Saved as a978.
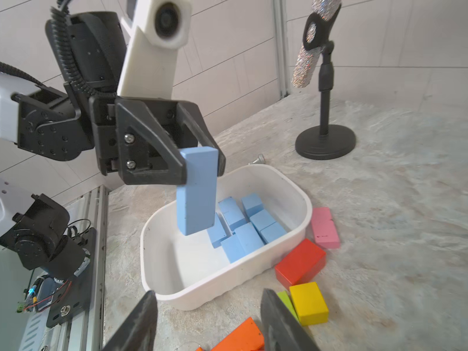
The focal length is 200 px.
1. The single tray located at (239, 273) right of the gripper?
yes
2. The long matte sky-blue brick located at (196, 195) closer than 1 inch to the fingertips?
no
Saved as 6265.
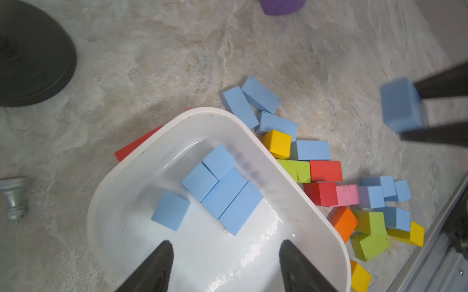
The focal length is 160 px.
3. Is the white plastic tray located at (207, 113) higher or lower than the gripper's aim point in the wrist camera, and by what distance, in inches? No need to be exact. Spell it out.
two inches up
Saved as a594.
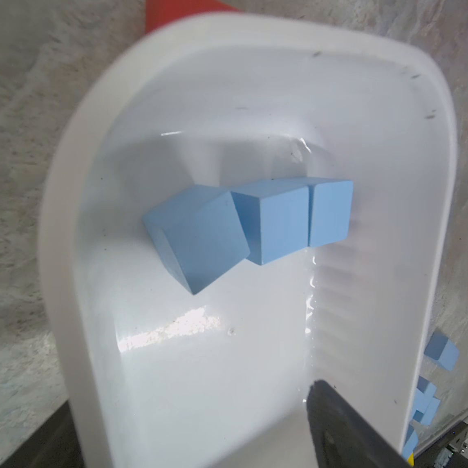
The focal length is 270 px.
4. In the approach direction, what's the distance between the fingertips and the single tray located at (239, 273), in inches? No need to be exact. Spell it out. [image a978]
five inches
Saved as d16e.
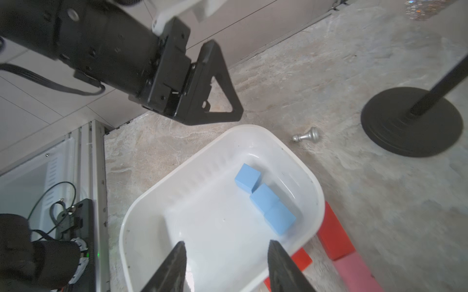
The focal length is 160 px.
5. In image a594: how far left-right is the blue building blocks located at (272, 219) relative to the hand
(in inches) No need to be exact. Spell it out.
one inch right
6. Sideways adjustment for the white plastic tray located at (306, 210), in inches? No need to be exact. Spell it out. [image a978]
five inches right
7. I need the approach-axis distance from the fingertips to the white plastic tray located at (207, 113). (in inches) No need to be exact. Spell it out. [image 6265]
four inches
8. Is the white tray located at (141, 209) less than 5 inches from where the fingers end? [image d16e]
no
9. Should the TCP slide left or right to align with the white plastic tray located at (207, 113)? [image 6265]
left
